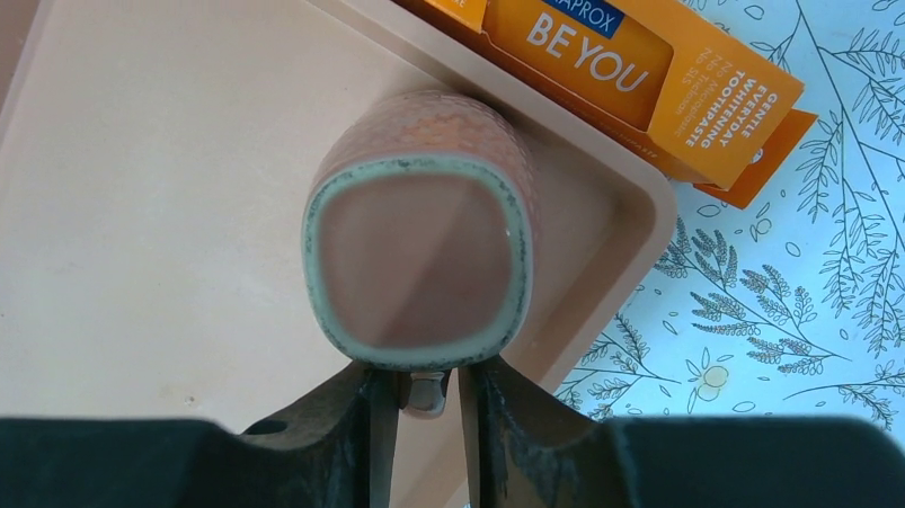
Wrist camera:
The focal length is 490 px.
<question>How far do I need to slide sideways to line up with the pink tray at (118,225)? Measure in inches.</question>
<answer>My estimate is 4.7 inches to the left.</answer>
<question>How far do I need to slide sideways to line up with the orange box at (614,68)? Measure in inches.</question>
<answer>My estimate is 2.3 inches to the right.</answer>
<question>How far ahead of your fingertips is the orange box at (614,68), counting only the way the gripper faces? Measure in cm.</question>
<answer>Approx. 6.8 centimeters.</answer>
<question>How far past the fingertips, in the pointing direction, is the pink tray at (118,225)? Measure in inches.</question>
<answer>Roughly 2.0 inches ahead of the tips.</answer>
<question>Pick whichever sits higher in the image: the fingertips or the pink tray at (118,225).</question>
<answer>In the image, the pink tray at (118,225) appears higher than the fingertips.</answer>
